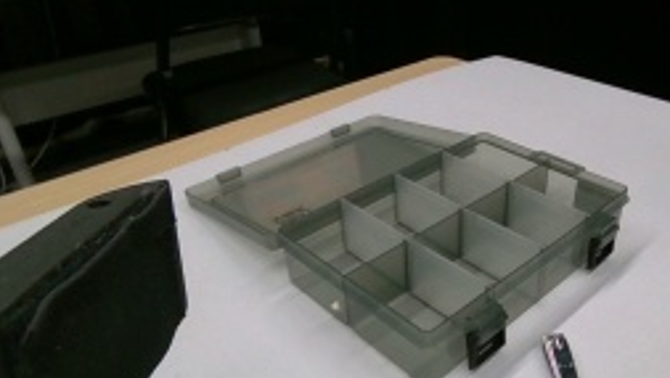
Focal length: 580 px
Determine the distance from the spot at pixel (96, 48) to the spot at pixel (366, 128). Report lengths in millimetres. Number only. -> 1399
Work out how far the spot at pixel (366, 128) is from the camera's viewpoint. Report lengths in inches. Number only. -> 21.6
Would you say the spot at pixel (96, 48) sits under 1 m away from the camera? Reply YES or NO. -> NO
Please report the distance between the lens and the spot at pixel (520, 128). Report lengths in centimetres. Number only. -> 54.4
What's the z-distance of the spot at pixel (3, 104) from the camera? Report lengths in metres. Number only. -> 1.565
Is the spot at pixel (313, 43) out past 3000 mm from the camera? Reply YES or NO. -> NO
